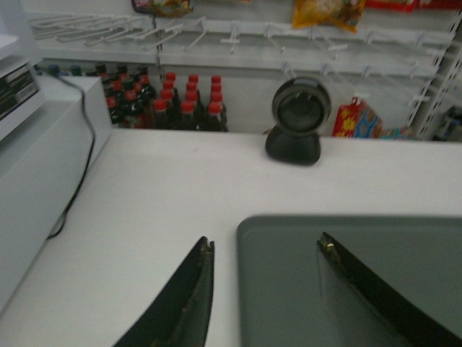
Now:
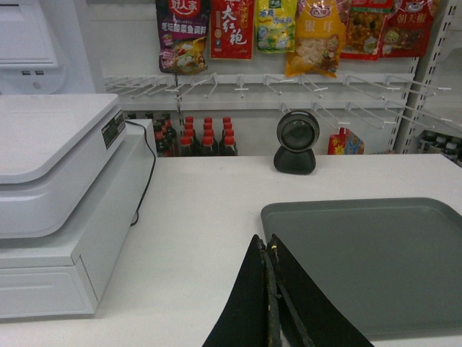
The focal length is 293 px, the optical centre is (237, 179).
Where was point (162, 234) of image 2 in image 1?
[92, 255]
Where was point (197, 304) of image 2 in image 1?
out of view
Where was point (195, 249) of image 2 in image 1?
[133, 285]
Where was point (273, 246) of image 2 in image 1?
on the gripper
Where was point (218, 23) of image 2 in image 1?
out of view
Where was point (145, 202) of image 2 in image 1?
[80, 199]
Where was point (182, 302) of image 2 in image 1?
out of view
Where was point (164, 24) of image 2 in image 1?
out of view
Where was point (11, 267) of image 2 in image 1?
out of view
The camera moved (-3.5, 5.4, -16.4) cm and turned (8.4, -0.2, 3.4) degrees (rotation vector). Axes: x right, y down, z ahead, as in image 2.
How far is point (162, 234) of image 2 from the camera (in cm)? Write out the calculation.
Same point in image 1: (92, 255)
Lens distortion: small
Without the rotation = (92, 255) rotated by (-8.4, 0.2, -3.4) degrees = (92, 312)
Shift in y = 312 − 234 = 78 px
Pixels from centre = 312 − 179 = 133 px
Depth = (focal length × move down − pixels from centre × move ahead) / shift = (293 × 5.4 − 133 × (-16.4)) / 78 = (1582.2 − (-2181.2)) / 78 = 3763.4 / 78 = 48.2 cm
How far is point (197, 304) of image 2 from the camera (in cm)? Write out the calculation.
Same point in image 1: out of view, so can't triangulate
Depth ≈ 36.9 cm
